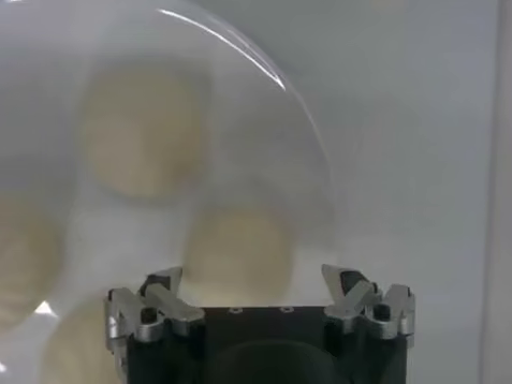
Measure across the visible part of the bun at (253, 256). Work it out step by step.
True size ≈ 8.1 cm
Endpoints: (185, 256), (292, 256)
Size in the image = 292 - 185 = 107 px
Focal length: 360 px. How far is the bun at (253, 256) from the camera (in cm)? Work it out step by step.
Depth = focal length · true size / size in the image = 360 · 8.1 / 107 = 27.3 cm
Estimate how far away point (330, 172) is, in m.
0.286
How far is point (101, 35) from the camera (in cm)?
22.4
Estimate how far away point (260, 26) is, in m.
0.265
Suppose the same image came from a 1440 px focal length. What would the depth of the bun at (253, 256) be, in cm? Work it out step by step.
Depth = focal length · true size / size in the image = 1440 · 8.1 / 107 = 109.0 cm
